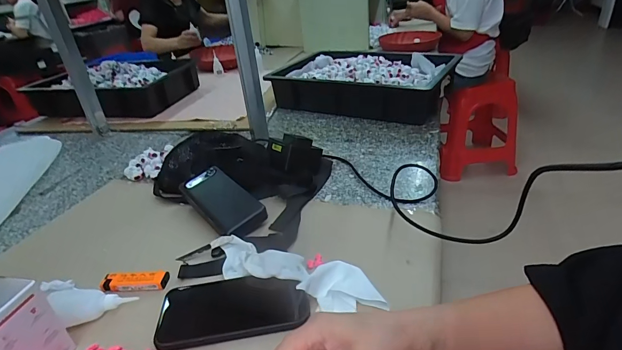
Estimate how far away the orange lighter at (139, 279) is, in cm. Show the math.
Edge pixels: (100, 282), (169, 279)
Real size ≈ 8.7 cm
Size in the image = √((169 - 100)² + (282 - 279)²) = 69 px
Focal length ≈ 360 px
Distance = focal length · real size / size in the image = 360 · 8.7 / 69 = 45.4 cm
